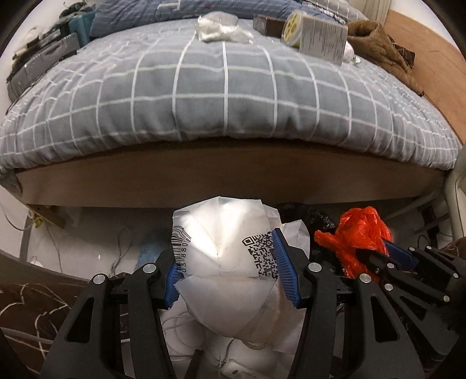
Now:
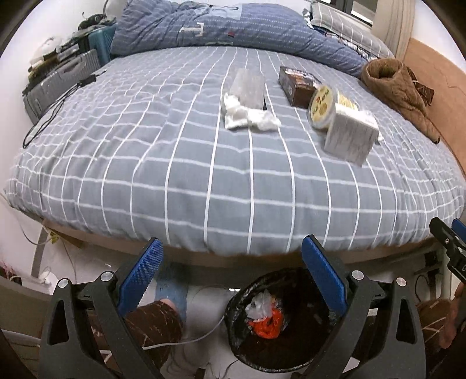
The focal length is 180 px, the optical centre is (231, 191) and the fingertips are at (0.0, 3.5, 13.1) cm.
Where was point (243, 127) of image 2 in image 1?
[216, 40]
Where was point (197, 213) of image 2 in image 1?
[165, 85]
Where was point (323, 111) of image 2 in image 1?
[294, 29]
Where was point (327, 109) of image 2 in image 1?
[297, 26]
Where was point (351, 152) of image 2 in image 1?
[326, 51]
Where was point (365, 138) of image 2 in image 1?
[337, 36]
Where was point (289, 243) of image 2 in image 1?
[275, 111]
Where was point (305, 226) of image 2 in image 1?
[290, 93]
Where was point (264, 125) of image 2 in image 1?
[236, 34]
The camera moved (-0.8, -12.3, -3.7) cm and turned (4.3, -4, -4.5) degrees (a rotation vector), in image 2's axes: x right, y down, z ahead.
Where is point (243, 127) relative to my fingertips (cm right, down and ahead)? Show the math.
Match in image 1: (216, 40)
Lens distortion: too large to triangulate
Estimated depth ≈ 26.1 cm
Right of the camera ≈ 1.8 cm
Down from the camera ≈ -9.8 cm
Offset = (right, down, depth) − fingertips = (1.8, -9.8, 26.1) − (0.0, 3.5, 13.1) = (1.8, -13.3, 13.0) cm
Between the fingers? no
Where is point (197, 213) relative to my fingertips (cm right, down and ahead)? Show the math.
Match in image 1: (165, 85)
Lens distortion: too large to triangulate
Estimated depth ≈ 19.3 cm
Right of the camera = (x − centre x) × depth / focal length = (197 − 231) × 19.3 / 180 = -3.6 cm
Down from the camera = (y − centre y) × depth / focal length = (213 − 191) × 19.3 / 180 = 2.4 cm
Offset = (right, down, depth) − fingertips = (-3.6, 2.4, 19.3) − (0.0, 3.5, 13.1) = (-3.6, -1.1, 6.2) cm
Between the fingers? no
